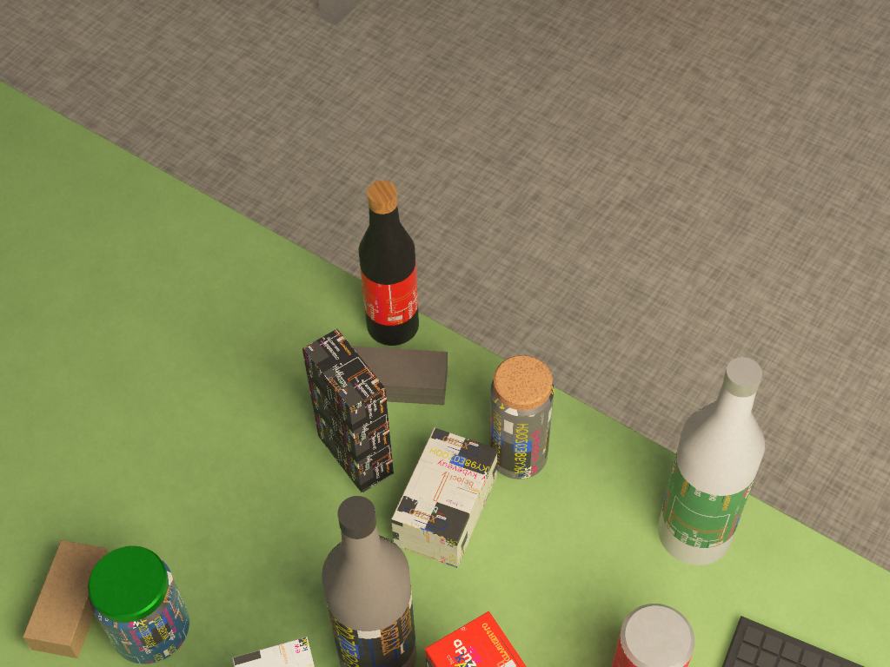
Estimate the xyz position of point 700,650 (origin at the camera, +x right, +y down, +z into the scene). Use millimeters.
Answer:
(249, 309, 1302)

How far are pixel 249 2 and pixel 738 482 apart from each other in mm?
2105

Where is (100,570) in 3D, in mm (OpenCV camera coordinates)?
(-319, 219, 1237)

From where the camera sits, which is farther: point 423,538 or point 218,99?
point 218,99

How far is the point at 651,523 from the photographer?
138.1cm

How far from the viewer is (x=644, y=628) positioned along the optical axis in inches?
46.75

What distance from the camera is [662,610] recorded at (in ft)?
3.925

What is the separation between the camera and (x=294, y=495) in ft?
4.612

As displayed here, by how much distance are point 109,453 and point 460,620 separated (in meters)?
0.423

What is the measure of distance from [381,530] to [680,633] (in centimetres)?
34.3

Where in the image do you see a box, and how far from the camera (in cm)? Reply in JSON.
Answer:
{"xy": [64, 602], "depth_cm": 130.4}

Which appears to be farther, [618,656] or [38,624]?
[38,624]

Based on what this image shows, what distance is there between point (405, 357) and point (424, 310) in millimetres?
1037

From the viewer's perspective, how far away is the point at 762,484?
227.9 cm

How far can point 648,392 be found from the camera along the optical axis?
93.98 inches

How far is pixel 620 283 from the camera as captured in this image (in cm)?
252.7

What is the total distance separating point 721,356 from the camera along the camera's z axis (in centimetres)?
242.9

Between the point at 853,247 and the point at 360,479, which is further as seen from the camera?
the point at 853,247
